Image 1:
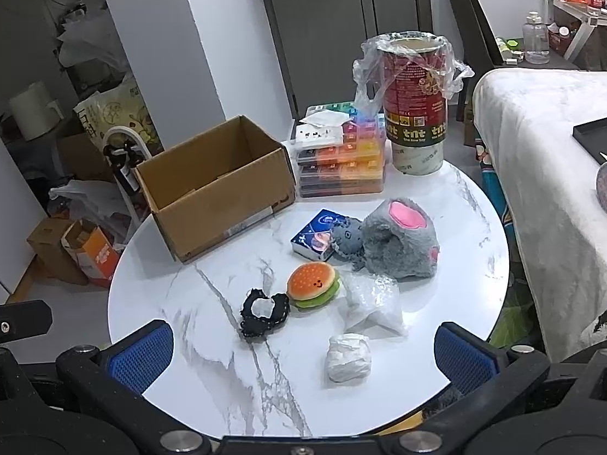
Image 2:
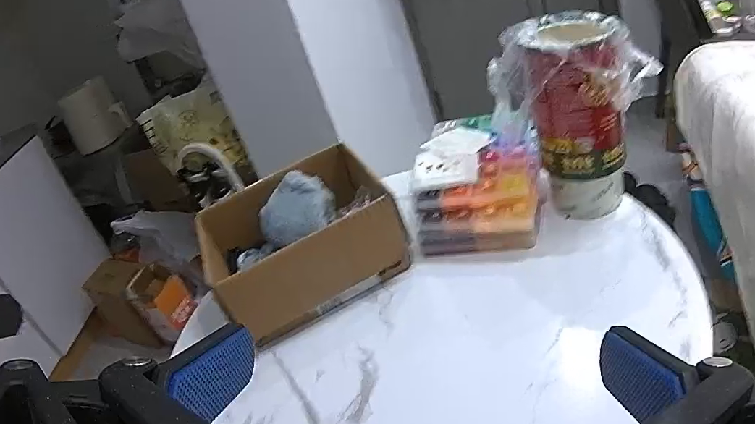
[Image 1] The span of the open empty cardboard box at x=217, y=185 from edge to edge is 20.3 cm.
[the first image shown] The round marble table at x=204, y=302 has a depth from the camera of 51.2 cm.
